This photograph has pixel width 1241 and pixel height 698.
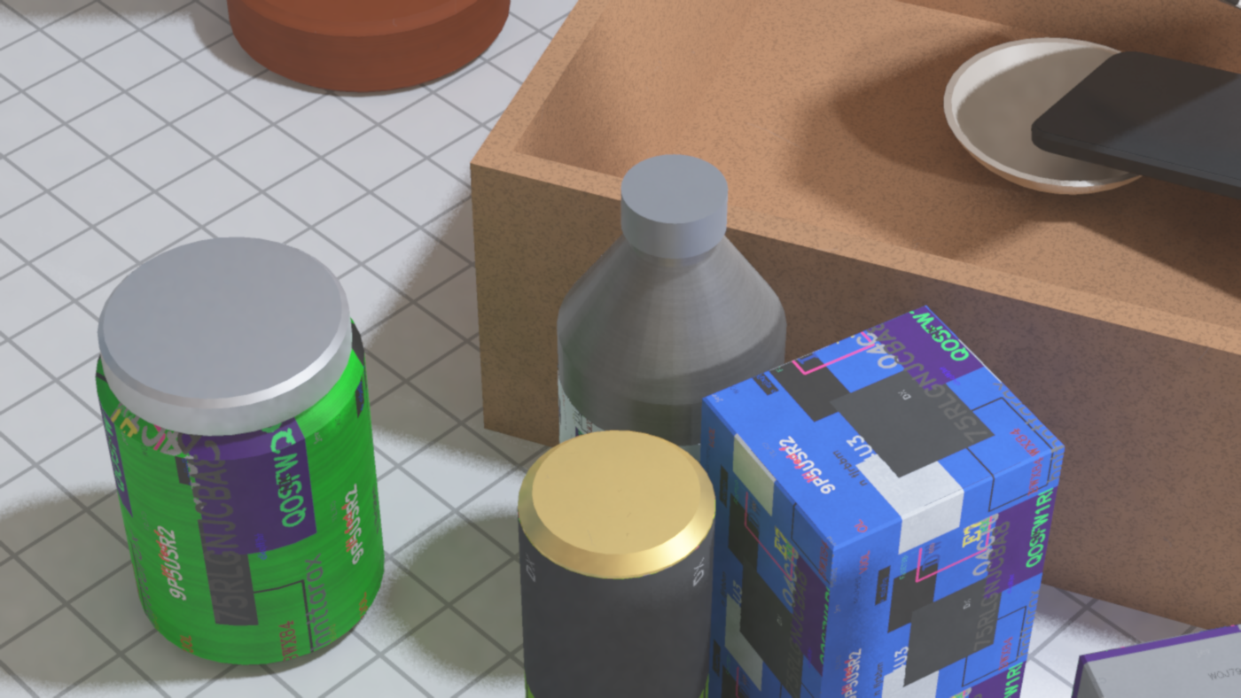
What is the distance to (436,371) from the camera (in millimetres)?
890

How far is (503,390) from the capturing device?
2.798ft

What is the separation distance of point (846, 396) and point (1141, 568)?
6.17 inches

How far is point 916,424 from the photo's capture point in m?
0.686

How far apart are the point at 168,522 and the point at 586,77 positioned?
214 mm

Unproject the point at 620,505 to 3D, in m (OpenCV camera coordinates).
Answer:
(0.000, 0.042, 0.662)

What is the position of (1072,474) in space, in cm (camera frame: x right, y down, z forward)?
(14.1, 3.9, 78.0)

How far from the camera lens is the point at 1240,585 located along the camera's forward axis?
0.786 m

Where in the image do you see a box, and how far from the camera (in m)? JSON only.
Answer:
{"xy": [876, 522], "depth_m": 0.660}

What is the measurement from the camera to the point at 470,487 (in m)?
0.849

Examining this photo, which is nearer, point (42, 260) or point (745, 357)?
point (745, 357)

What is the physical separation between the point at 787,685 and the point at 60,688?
23.6cm

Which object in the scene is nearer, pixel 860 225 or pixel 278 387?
pixel 278 387

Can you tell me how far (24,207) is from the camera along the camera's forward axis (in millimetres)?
955

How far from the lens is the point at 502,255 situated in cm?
80.9

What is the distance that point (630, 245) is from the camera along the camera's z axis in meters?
0.707

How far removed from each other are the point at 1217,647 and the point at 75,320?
18.69 inches
